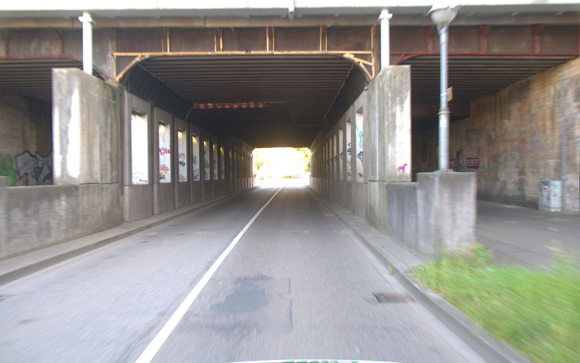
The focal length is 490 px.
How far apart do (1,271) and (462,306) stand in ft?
22.5

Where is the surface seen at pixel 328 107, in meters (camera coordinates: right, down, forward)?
(1.78, -3.56, 25.79)

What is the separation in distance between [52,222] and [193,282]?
14.8 ft

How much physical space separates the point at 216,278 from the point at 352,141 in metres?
11.5

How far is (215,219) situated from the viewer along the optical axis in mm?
17050

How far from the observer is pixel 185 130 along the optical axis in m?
23.1

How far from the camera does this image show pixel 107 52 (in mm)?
14461

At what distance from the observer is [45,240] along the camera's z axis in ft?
31.9

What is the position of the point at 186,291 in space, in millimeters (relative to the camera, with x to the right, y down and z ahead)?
(-1472, 1461, 6647)

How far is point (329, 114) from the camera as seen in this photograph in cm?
2728

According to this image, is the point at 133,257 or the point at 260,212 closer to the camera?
the point at 133,257

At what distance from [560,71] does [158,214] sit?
47.4ft

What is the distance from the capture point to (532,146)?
1759 centimetres

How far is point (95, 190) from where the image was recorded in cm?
1226

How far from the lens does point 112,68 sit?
14.3 metres

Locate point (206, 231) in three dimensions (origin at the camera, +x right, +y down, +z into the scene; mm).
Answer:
(-2502, 1411, 13753)

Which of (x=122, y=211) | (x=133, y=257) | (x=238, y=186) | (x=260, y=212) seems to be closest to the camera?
(x=133, y=257)

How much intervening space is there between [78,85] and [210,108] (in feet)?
39.4

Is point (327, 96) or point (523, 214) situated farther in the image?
point (327, 96)

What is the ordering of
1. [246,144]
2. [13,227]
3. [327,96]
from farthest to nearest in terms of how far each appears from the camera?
[246,144], [327,96], [13,227]

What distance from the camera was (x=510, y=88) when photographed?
1922cm

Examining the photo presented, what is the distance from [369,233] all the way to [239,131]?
84.0ft

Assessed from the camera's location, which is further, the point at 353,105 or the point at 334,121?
the point at 334,121
